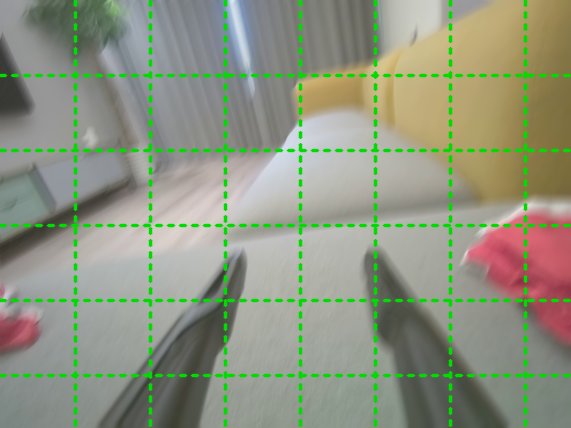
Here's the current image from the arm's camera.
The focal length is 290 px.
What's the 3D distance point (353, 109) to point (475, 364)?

249cm

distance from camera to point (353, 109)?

244cm

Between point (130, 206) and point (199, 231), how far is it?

118cm

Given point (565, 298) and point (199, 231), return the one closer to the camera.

point (565, 298)

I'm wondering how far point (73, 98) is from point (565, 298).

369cm

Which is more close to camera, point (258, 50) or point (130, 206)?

point (130, 206)

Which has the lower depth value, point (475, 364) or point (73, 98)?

point (475, 364)

